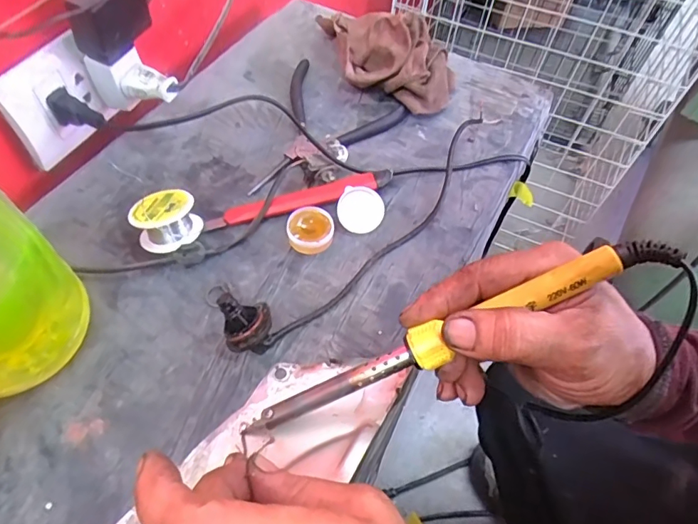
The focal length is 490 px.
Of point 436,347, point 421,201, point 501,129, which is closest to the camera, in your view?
point 436,347

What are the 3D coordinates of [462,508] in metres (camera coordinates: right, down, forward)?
(0.191, 0.414, 0.826)

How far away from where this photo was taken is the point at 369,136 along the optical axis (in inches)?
16.56

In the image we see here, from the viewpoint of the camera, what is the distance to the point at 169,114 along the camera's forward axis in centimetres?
41.8

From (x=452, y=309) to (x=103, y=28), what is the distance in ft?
0.978

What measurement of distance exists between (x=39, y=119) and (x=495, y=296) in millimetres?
335

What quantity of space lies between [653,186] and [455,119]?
558 millimetres

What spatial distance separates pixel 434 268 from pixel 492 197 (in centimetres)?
8.6

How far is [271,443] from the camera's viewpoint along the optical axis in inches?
11.05

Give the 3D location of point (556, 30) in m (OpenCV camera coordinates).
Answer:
(0.468, -0.523, 1.111)

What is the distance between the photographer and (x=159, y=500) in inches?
7.05

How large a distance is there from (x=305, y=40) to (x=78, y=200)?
26.2cm

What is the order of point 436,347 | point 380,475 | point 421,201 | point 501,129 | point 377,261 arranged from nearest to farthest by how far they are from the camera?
1. point 436,347
2. point 377,261
3. point 421,201
4. point 501,129
5. point 380,475

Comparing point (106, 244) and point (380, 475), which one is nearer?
point (106, 244)

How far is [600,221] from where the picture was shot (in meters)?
1.128

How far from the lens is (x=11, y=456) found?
276mm

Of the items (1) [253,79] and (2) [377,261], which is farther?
(1) [253,79]

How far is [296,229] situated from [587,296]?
7.64 inches

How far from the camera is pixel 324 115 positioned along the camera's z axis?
0.436 m

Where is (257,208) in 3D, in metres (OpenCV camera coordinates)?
(-0.067, -0.039, 0.362)

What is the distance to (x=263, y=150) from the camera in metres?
0.410

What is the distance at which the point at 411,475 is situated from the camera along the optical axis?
2.840 ft
